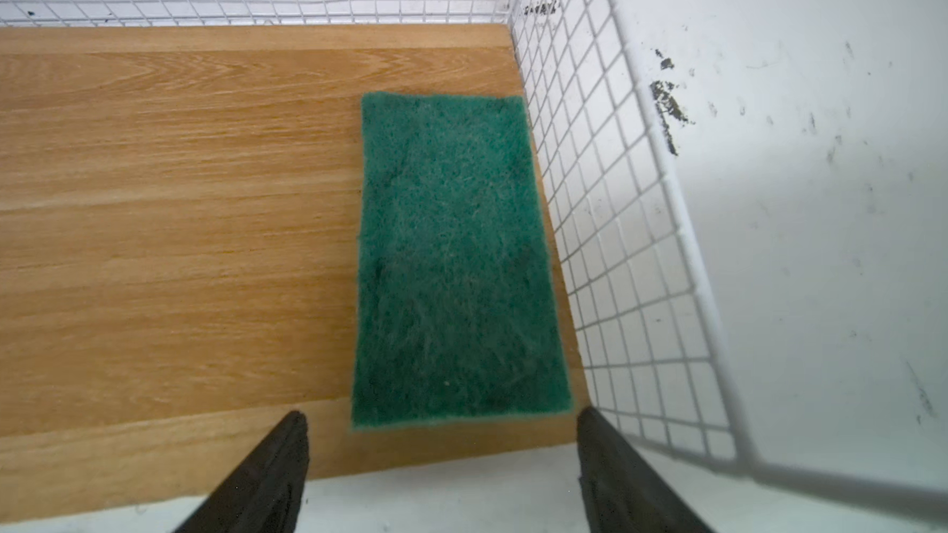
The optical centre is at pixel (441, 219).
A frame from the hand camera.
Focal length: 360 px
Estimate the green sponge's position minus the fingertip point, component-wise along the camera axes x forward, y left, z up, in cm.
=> (2.2, -0.6, 1.3)
